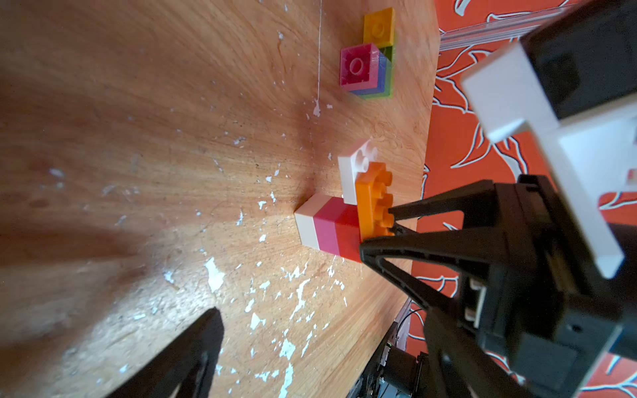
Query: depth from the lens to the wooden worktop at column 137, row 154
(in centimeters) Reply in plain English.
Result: The wooden worktop at column 137, row 154 appears at a camera distance of 9.2 cm.
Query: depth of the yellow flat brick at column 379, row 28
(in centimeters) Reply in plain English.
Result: The yellow flat brick at column 379, row 28 appears at a camera distance of 23.6 cm.
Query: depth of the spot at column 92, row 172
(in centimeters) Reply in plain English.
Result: The spot at column 92, row 172 appears at a camera distance of 8.2 cm.
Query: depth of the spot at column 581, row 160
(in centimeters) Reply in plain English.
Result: The spot at column 581, row 160 appears at a camera distance of 7.9 cm.
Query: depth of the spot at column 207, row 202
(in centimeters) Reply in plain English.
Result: The spot at column 207, row 202 appears at a camera distance of 12.0 cm.
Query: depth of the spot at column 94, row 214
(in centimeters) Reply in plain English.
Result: The spot at column 94, row 214 appears at a camera distance of 8.3 cm.
